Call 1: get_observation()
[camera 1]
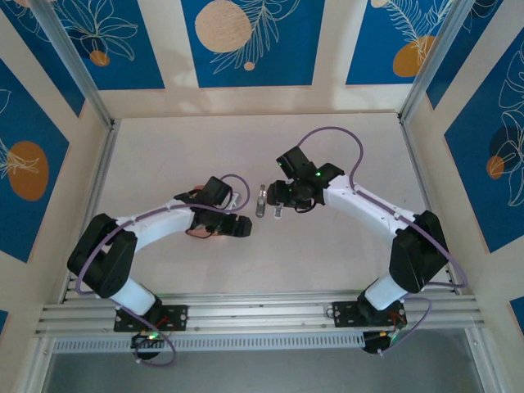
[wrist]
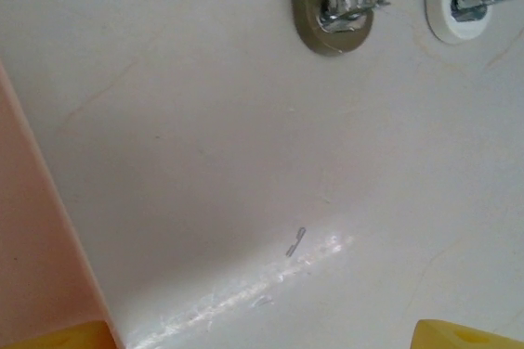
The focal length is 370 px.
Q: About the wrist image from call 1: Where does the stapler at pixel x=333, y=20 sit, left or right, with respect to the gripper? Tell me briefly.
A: right
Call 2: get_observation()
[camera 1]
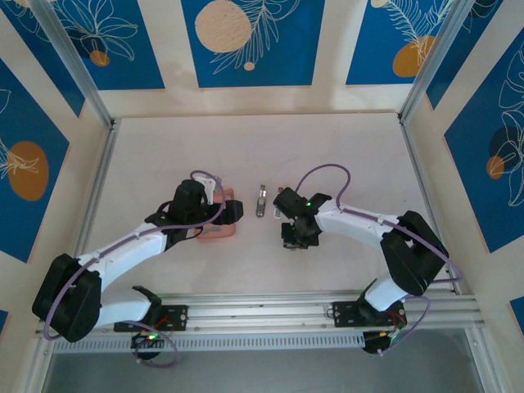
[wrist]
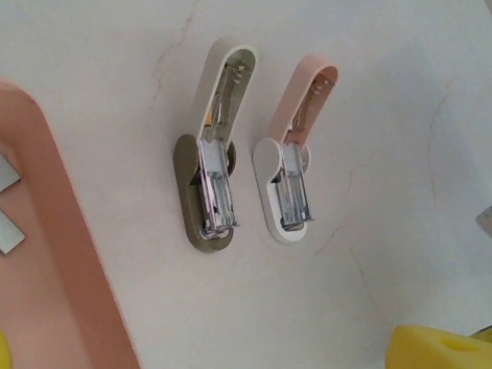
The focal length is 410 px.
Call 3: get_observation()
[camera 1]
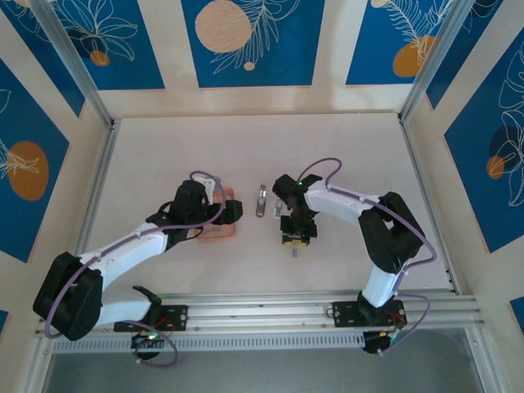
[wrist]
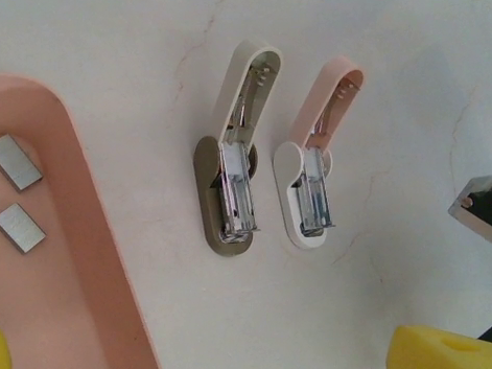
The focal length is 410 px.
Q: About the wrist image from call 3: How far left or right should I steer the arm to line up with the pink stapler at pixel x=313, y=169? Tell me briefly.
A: Best guess: 73 millimeters to the right.
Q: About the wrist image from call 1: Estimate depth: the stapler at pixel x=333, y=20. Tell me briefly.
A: The stapler at pixel x=333, y=20 sits about 117 millimeters away.
